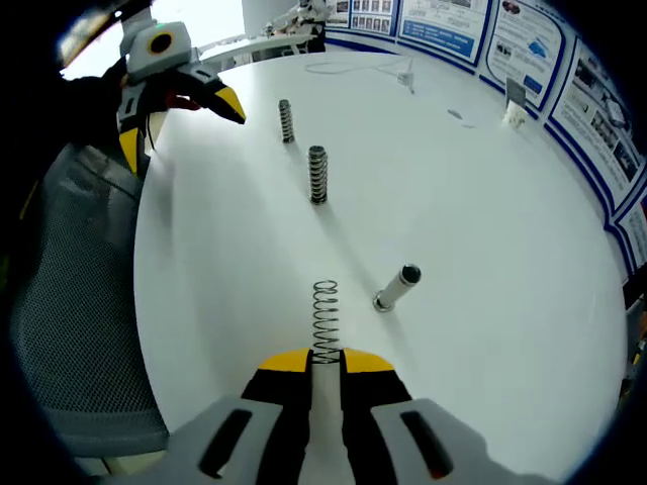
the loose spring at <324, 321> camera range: 0.147 meters
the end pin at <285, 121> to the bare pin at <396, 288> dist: 0.222 meters
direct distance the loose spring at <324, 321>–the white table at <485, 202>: 0.239 meters
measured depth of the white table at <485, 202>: 0.209 meters
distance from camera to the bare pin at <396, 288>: 0.114 meters
